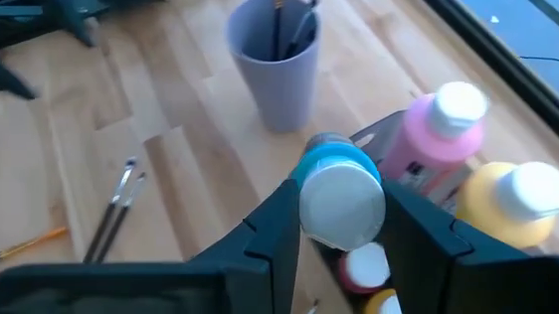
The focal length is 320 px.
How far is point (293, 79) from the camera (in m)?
0.27
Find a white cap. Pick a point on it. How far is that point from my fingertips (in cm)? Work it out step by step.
Where the fingertips would meet: pixel (343, 189), depth ≈ 10.9 cm
White cap: pixel (534, 191), depth ≈ 15.6 cm
Forward = object depth − fingertip depth = 15.6 − 10.9 = 4.7 cm
Right of the fingertips ≈ 9.8 cm
Down from the fingertips ≈ 0.9 cm
Total distance = √(forward² + right² + down²) = √(4.7² + 9.8² + 0.9²) = 10.9 cm
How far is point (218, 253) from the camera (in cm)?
5.9
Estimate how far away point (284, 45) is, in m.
0.30
